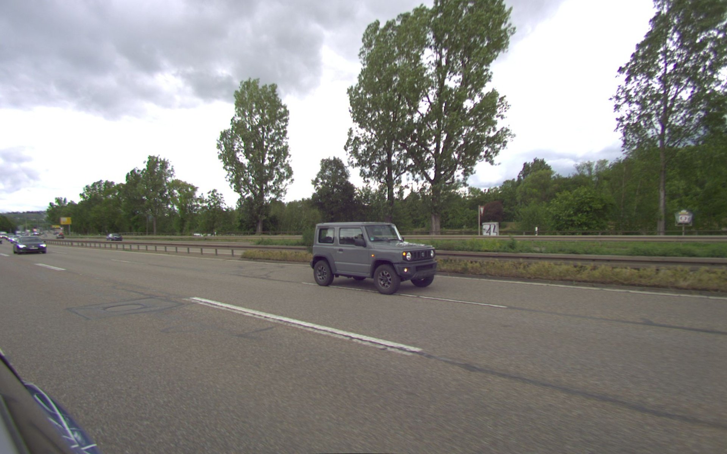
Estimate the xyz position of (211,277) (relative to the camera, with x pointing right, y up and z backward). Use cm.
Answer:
(-447, -155, -1150)

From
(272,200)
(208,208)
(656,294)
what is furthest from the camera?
(208,208)

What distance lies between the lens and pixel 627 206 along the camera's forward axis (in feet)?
106

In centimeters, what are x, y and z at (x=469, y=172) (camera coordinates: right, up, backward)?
(1212, 564, -4110)

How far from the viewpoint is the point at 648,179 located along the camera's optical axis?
33.1m

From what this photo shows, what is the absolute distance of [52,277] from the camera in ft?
39.5

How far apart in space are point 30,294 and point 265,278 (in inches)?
214

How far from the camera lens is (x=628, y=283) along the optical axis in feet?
28.9

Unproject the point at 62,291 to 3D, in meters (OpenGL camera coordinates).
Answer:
(-7.05, -1.53, -9.02)

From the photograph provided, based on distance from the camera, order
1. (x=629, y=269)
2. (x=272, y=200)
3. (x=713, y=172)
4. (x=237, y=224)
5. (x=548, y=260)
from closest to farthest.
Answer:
(x=629, y=269)
(x=548, y=260)
(x=713, y=172)
(x=272, y=200)
(x=237, y=224)

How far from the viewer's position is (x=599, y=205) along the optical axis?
2958 cm

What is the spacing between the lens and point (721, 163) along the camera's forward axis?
80.2ft

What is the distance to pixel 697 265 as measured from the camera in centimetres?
853

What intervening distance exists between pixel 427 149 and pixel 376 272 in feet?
95.5

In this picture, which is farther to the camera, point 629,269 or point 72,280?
point 72,280

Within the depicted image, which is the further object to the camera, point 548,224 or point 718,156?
point 548,224

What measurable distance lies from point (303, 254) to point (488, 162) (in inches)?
1120

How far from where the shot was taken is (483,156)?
116 feet

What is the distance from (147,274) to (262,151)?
4411cm

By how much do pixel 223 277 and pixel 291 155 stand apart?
53086 mm

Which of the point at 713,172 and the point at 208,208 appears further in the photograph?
the point at 208,208

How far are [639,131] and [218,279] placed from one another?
29.7 metres

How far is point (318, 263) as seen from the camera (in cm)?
1043
